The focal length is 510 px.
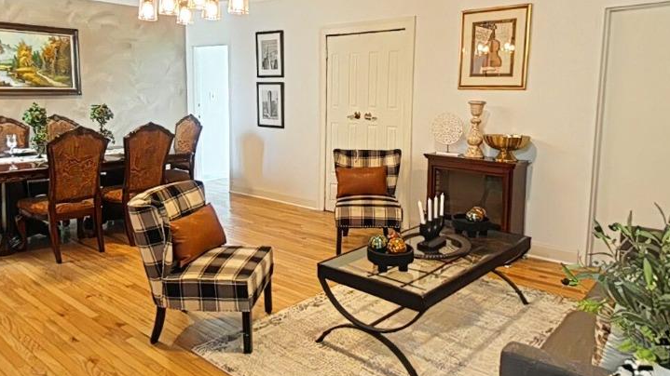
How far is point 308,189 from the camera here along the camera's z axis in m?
6.02

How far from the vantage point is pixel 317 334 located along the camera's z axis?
295 centimetres

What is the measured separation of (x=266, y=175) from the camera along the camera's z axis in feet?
21.2

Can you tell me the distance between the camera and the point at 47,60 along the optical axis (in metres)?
5.44

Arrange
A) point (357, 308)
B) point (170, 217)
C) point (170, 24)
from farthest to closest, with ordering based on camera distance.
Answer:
point (170, 24) > point (357, 308) > point (170, 217)

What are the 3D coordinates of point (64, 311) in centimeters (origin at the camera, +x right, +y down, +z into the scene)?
(-168, 75, 316)

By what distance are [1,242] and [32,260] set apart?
1.26 feet

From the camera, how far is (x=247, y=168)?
264 inches

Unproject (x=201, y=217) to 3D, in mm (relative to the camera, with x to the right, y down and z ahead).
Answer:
(-781, 156, 2949)

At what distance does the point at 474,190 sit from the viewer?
14.6 feet

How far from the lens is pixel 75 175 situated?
398cm

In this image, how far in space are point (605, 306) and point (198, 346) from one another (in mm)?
2145

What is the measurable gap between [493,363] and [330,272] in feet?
3.04

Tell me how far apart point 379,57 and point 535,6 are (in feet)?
5.10

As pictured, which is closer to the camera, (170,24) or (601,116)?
(601,116)

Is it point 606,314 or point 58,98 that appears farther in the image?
point 58,98

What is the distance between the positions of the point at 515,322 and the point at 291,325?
1315 millimetres

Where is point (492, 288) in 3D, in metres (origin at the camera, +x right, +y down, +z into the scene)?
(1.07, 0.67, 3.68)

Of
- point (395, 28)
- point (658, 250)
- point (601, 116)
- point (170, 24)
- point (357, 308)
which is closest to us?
point (658, 250)

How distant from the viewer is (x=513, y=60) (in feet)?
13.9

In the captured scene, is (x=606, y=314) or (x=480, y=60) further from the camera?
(x=480, y=60)

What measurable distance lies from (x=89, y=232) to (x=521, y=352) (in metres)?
4.22

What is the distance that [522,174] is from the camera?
4.22 m
